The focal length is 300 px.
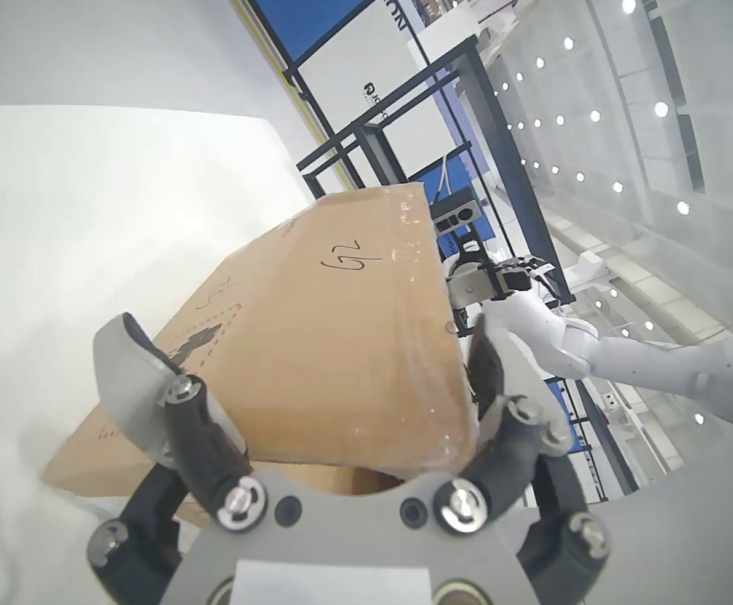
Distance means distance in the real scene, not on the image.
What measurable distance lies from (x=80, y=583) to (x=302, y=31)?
341.3cm

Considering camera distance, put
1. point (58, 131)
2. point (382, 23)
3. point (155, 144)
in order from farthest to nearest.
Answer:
point (382, 23) → point (155, 144) → point (58, 131)

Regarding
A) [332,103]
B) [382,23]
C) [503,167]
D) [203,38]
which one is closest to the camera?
[503,167]

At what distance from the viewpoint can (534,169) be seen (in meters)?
6.37

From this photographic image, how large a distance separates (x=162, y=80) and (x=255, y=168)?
131.1 centimetres

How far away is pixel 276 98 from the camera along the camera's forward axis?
232.3 cm

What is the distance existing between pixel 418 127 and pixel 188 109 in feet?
6.73

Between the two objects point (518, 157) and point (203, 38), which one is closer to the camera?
point (518, 157)

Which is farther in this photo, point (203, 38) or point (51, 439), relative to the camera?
point (203, 38)

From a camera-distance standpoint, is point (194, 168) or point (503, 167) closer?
point (194, 168)

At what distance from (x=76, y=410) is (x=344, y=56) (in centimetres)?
318.3

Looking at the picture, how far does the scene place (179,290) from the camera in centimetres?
32.0

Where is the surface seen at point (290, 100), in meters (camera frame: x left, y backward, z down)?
(0.682, -2.572, -1.819)

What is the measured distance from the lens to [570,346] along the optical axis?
1.805 feet

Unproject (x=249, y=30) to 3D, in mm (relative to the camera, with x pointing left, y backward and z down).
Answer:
(999, -2353, -2335)

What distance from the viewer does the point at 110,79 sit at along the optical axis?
1.03 metres

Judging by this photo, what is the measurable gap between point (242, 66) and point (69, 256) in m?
2.54

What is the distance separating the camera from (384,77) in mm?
2517

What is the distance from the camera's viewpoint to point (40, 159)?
233mm

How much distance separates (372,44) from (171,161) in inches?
112.83

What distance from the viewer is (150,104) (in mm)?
1171

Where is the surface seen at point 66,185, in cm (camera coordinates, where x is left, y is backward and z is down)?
(28.3, -24.7, -11.1)

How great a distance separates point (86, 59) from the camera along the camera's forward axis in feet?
3.12
